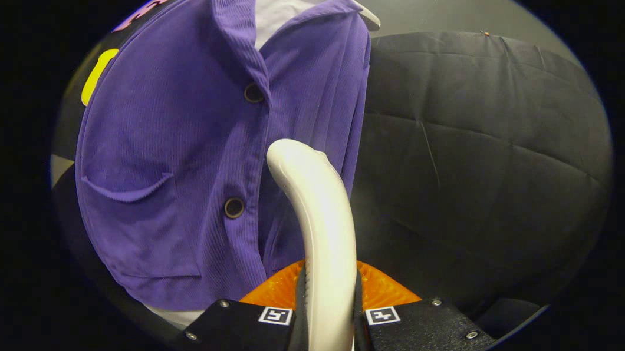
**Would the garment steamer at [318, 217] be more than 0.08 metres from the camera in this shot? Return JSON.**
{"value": true}

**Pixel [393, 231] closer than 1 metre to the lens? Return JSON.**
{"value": true}

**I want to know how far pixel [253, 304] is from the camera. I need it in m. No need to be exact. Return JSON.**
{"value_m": 0.07}

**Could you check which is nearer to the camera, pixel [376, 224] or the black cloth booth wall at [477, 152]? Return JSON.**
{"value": "black cloth booth wall at [477, 152]"}

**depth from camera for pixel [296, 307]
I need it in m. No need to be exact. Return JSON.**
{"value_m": 0.07}

